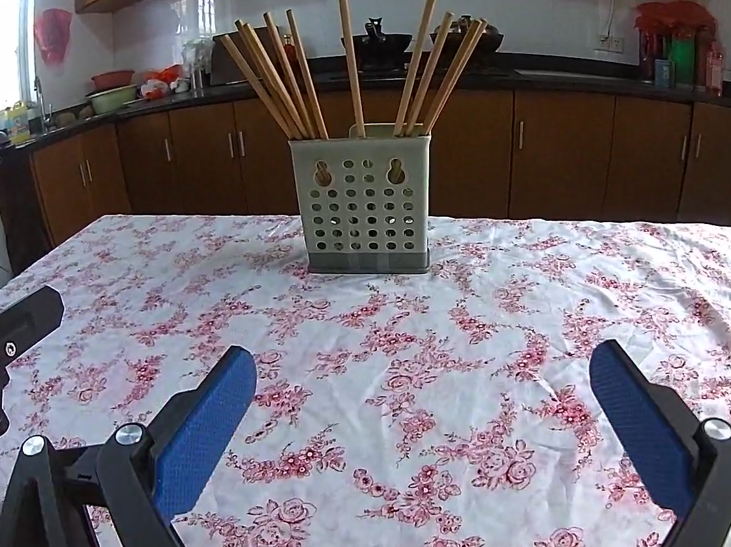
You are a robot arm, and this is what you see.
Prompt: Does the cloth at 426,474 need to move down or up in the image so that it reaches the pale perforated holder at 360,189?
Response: up

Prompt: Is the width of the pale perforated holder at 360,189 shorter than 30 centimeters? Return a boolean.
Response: true

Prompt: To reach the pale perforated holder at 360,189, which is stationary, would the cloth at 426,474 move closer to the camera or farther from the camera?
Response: farther

